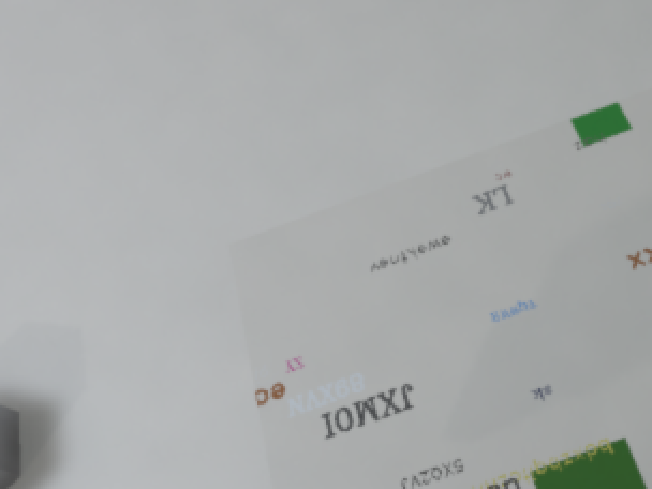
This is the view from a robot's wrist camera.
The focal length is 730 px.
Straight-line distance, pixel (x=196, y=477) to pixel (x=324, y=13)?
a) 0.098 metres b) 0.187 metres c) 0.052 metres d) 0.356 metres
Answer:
b
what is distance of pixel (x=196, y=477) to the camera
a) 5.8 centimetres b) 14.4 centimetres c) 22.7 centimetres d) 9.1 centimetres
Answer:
c
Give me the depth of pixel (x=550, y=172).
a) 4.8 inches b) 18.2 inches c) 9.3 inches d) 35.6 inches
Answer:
c
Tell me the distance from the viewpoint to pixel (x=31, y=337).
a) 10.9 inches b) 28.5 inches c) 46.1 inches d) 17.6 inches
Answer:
a
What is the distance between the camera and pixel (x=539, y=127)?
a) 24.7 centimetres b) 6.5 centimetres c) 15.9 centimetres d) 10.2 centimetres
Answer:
a
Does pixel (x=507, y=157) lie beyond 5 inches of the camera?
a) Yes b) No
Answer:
a
